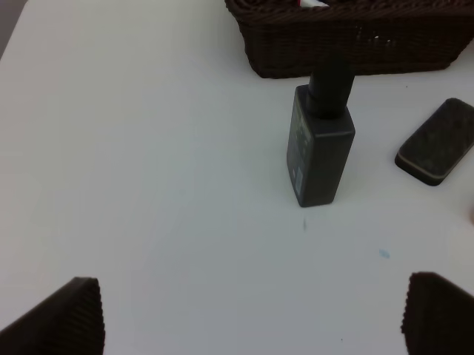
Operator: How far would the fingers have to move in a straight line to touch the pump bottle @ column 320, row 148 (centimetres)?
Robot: 23.4 cm
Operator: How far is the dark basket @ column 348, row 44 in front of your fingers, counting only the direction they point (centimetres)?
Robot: 38.8 cm
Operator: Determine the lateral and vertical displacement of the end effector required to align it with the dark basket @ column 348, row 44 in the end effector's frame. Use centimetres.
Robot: 11.1 cm to the right; 2.1 cm up
